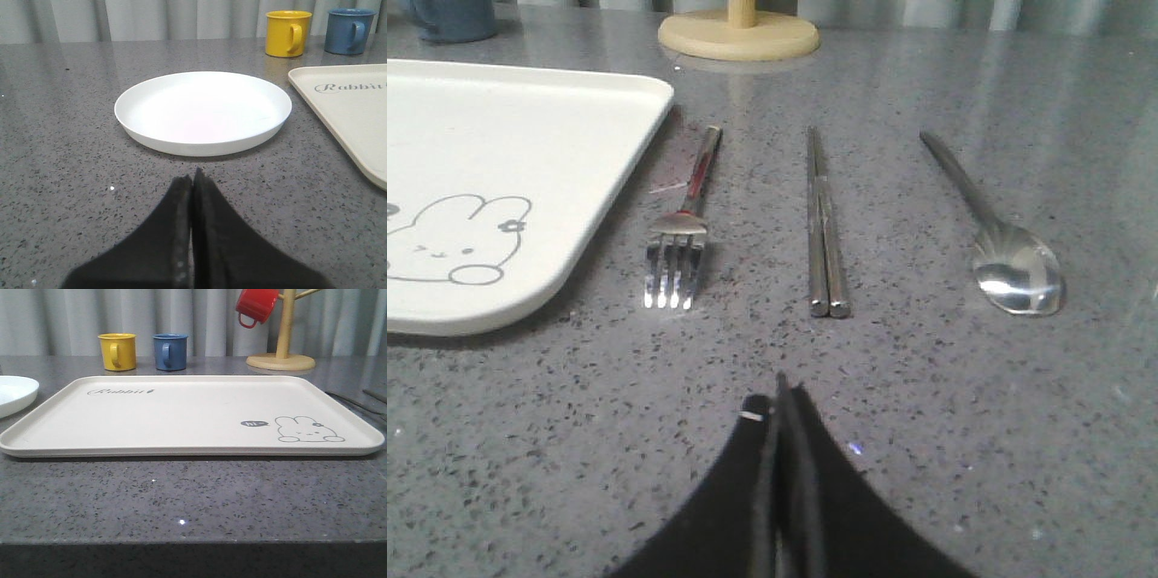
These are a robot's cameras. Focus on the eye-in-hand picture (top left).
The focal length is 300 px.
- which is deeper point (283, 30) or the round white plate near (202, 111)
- Point (283, 30)
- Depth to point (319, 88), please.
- 15.2 in
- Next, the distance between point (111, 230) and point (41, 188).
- 3.1 in
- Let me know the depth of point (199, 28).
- 27.2 in
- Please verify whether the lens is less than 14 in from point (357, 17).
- No
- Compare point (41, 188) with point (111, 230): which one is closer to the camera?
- Point (111, 230)
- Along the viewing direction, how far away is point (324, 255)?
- 6.6 in
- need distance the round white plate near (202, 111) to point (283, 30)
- 10.5 in
